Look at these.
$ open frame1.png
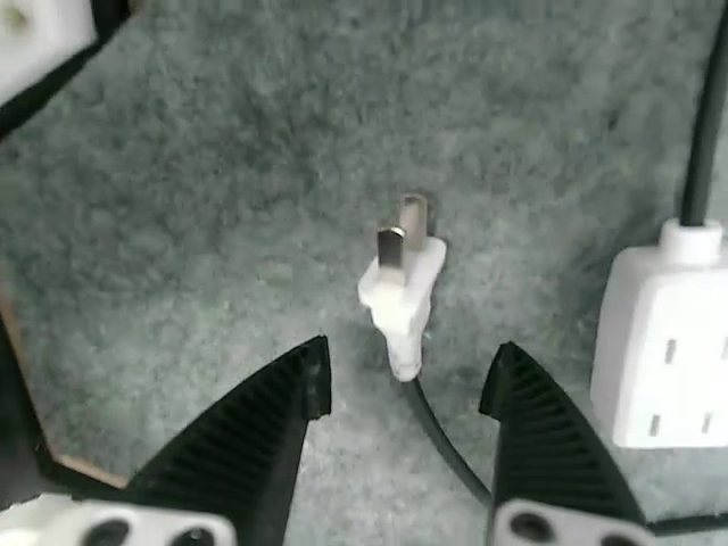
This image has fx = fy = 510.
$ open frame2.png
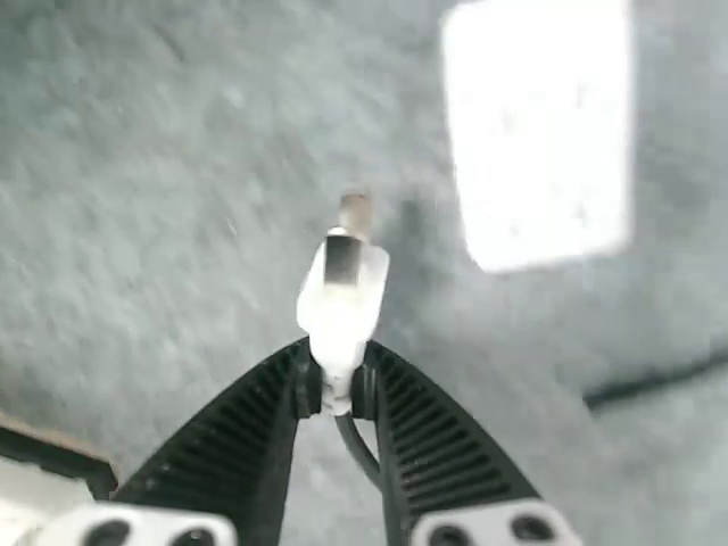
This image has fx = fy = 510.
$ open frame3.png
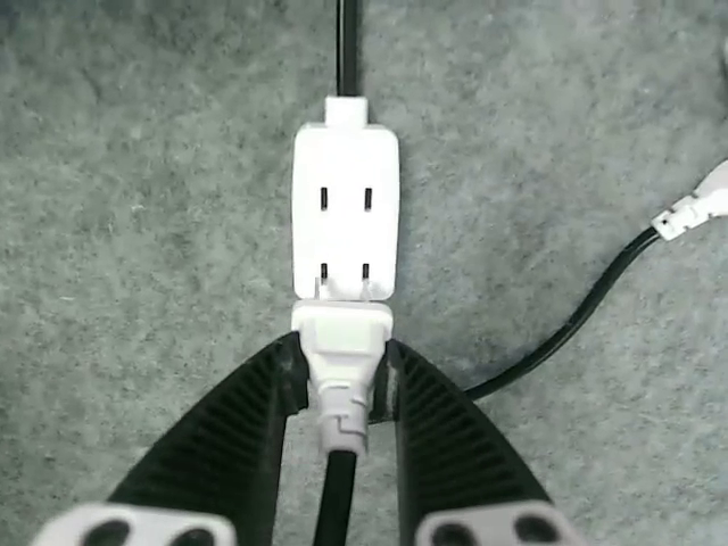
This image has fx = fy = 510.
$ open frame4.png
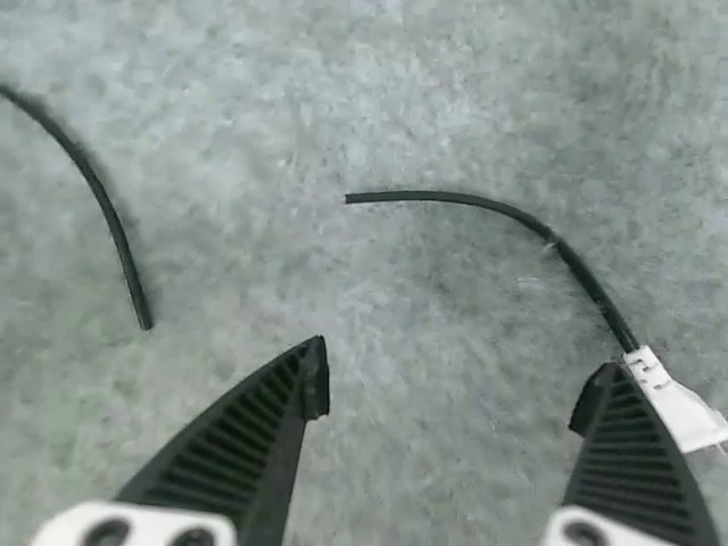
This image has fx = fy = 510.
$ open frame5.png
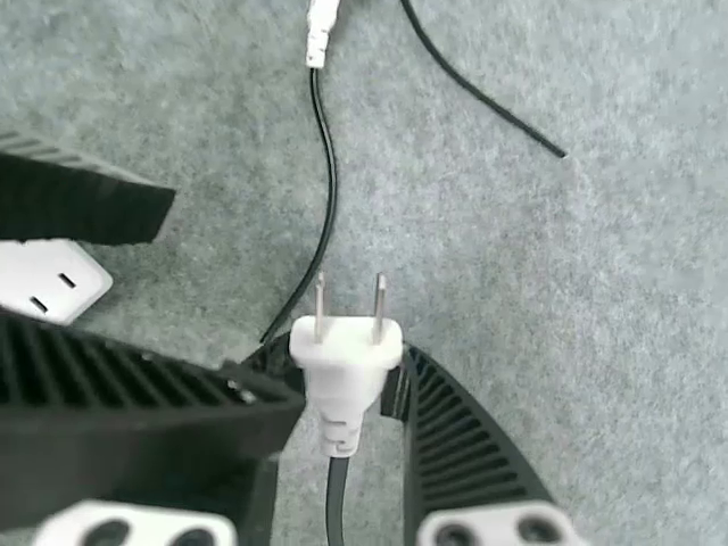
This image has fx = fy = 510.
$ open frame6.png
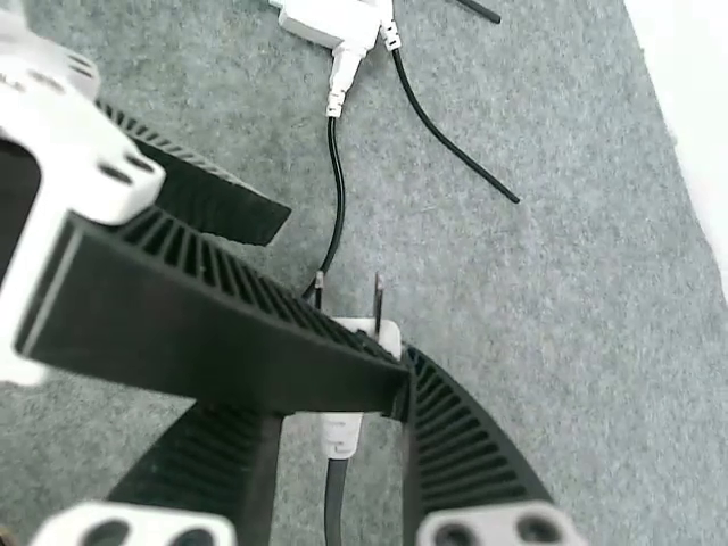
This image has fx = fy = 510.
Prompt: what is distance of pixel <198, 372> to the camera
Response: About 8.3 centimeters

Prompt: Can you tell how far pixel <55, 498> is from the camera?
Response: About 23.0 centimeters

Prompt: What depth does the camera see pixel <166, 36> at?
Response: About 25.5 centimeters

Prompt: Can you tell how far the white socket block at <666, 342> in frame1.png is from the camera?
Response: About 11.4 centimeters

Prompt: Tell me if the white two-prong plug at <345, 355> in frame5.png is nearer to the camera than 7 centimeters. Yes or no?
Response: No

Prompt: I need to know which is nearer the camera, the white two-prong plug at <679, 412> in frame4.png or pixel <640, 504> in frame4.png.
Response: Pixel <640, 504> in frame4.png

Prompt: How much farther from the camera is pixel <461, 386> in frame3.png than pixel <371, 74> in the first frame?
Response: 8.6 centimeters

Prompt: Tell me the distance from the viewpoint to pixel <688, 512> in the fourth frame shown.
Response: About 7.9 centimeters

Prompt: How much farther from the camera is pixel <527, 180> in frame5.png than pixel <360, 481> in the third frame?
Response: 6.1 centimeters

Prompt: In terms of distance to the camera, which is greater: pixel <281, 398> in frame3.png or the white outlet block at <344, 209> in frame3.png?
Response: The white outlet block at <344, 209> in frame3.png

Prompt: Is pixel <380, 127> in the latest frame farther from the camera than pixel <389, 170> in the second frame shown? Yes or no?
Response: Yes

